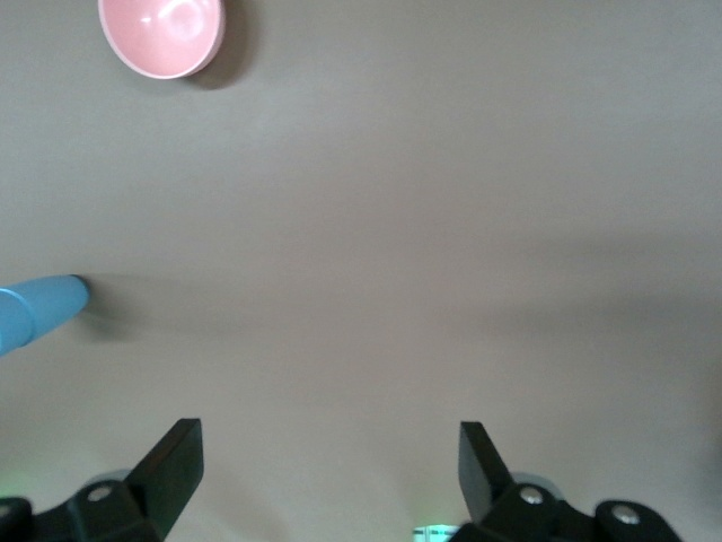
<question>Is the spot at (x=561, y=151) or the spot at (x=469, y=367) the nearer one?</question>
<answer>The spot at (x=561, y=151)</answer>
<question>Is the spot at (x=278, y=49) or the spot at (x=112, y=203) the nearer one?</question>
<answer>The spot at (x=278, y=49)</answer>
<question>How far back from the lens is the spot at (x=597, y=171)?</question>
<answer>Roughly 0.49 metres</answer>
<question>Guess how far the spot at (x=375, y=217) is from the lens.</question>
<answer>Roughly 0.54 metres</answer>
